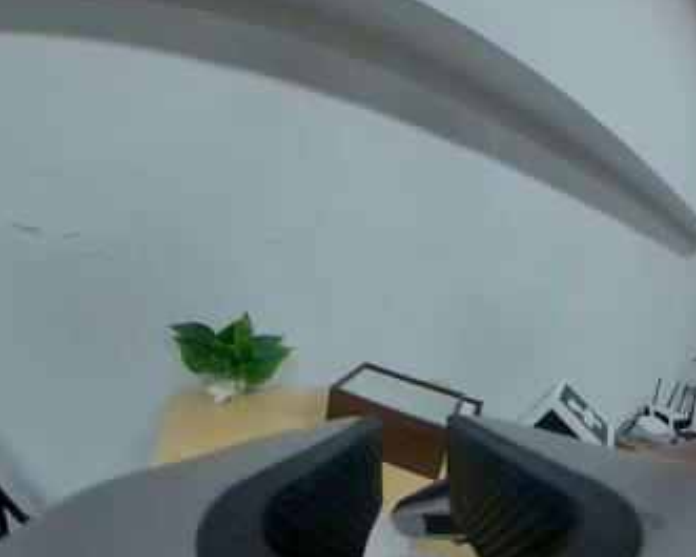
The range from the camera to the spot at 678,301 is 126.5 cm.
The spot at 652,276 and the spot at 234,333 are 172.4 cm apart.
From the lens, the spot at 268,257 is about 61.0 cm away.
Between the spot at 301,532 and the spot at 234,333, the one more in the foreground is the spot at 301,532.
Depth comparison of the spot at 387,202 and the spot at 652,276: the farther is the spot at 652,276.
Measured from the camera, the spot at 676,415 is 112.7 cm away.
